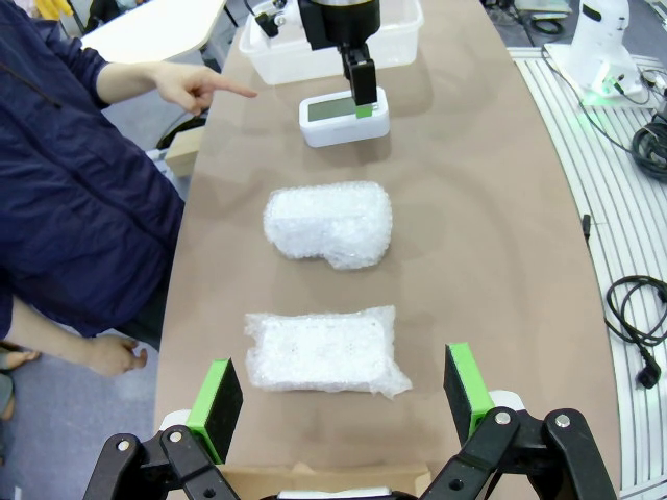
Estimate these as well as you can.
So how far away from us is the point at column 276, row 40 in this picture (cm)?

73.4

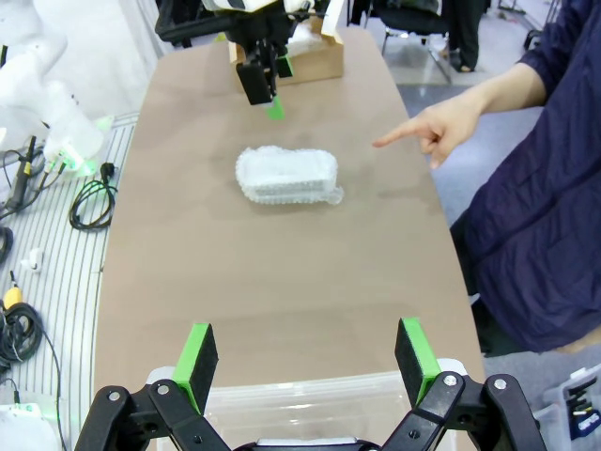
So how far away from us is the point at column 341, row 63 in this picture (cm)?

68.7

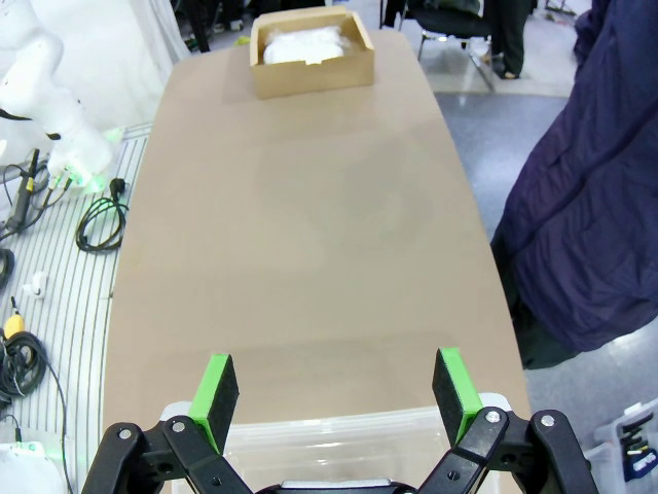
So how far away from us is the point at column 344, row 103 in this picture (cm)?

70.1

